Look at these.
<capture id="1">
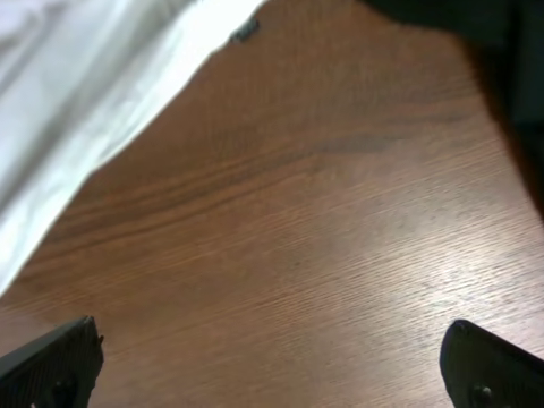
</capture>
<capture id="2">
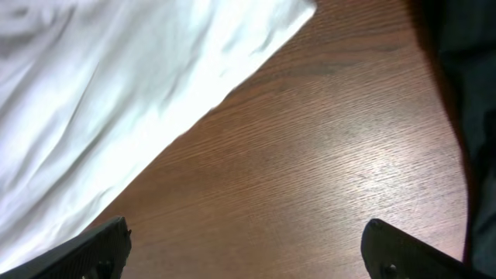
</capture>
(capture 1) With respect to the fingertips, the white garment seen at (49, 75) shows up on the left side of the frame.
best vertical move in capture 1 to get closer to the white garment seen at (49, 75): up
